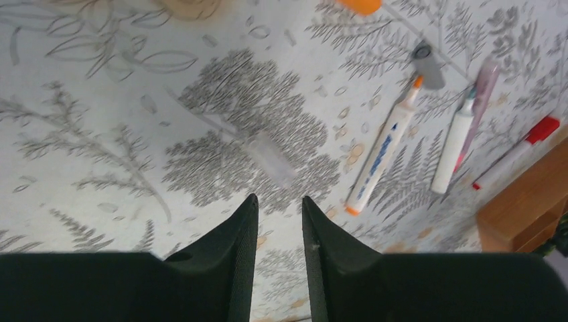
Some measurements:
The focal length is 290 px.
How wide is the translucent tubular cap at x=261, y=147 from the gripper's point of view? Around 0.014 m across.
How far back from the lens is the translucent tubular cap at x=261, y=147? It's roughly 0.163 m from the lens.
